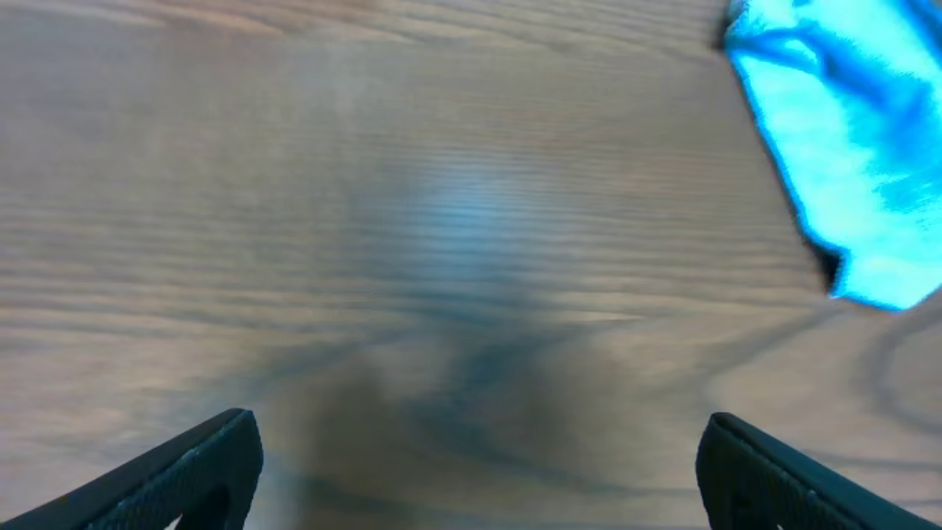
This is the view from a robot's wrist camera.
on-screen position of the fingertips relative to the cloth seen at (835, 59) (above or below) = below
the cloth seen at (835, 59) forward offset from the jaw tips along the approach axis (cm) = 28
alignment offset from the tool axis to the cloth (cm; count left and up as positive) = (-24, 6)
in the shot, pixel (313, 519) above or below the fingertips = below
